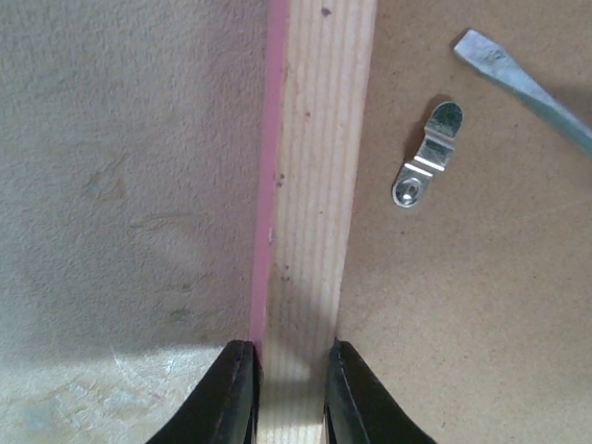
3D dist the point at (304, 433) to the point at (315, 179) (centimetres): 6
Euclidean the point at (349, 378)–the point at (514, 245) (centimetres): 6
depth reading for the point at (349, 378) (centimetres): 7
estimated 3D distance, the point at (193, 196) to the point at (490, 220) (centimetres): 7
